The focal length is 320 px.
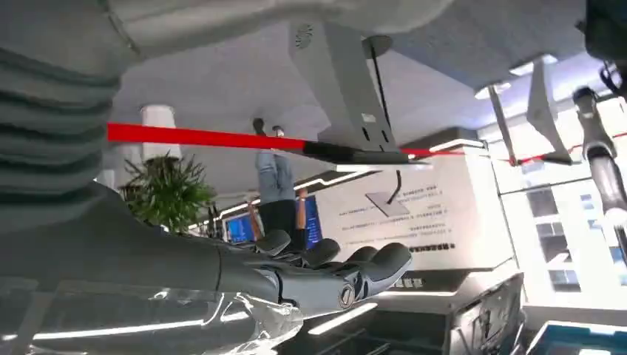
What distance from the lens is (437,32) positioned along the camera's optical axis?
2219 mm

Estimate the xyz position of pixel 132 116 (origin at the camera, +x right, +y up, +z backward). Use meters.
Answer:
(-1.487, 0.519, -2.605)

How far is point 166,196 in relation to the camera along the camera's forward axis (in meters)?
2.379

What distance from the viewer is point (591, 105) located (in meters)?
1.472

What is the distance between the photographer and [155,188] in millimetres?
2370

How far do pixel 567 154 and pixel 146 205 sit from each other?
344.3 cm

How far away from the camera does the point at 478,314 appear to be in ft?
7.922

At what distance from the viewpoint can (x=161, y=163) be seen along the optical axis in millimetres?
2391

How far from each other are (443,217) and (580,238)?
176.5 cm

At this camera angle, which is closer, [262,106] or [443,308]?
[262,106]

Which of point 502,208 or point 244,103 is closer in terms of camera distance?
point 244,103

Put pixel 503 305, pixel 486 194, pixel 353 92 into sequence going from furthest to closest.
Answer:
pixel 486 194
pixel 503 305
pixel 353 92

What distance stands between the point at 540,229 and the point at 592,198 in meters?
0.754

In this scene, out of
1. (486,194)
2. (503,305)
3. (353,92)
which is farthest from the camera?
(486,194)

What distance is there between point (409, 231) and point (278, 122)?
3063mm

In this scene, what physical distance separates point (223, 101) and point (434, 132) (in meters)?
3.476

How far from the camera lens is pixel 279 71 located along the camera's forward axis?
233.6 cm

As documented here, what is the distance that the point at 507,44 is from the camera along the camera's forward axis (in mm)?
2583

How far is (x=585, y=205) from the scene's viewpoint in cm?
434.3

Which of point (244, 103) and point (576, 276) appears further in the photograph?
point (576, 276)

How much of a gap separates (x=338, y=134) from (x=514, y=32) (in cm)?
221.0

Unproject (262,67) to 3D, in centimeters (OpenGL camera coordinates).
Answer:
(-36.1, 78.9, -225.0)

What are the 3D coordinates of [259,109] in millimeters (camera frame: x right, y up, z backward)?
(-499, 644, -2947)
